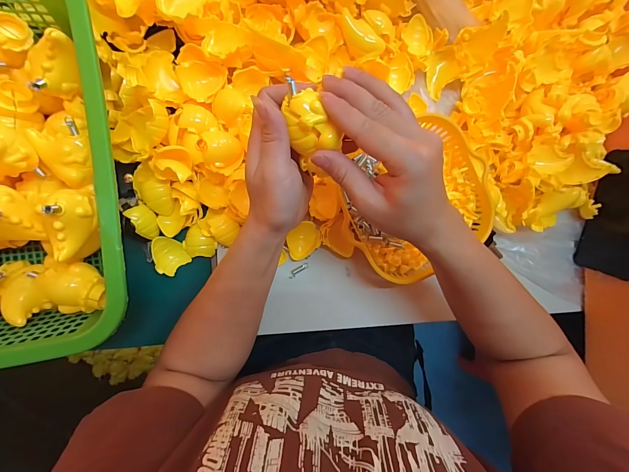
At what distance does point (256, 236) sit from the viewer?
263mm

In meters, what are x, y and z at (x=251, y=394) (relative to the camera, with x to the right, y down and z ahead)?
(-0.059, 0.149, 0.286)

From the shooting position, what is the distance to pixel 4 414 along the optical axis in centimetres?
75.2

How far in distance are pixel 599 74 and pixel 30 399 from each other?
1.37 metres

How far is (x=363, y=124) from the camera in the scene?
0.21 metres

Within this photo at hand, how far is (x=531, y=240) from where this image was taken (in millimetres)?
433

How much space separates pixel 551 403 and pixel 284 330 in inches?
10.61

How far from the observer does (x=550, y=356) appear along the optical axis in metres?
0.29

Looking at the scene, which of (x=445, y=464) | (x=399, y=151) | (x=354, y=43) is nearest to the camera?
(x=399, y=151)

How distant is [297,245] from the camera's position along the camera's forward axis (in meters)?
0.38

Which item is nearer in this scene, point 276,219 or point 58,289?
point 276,219

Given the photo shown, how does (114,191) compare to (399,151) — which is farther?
(114,191)

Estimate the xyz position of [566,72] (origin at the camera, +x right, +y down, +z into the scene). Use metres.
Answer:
(0.324, -0.210, 0.393)

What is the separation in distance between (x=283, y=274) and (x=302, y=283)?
28 millimetres

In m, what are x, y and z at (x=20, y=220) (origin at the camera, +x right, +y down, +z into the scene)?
(-0.260, -0.014, 0.270)

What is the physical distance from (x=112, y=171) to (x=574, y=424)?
1.418 feet

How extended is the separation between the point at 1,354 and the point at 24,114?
0.730 feet

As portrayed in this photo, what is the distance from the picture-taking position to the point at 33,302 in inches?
11.93

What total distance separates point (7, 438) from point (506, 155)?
4.048 feet

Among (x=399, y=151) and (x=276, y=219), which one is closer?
(x=399, y=151)

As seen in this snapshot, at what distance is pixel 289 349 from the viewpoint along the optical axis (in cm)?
40.3

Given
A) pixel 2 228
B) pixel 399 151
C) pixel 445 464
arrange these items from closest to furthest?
pixel 399 151, pixel 445 464, pixel 2 228

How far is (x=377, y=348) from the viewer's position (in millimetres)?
451
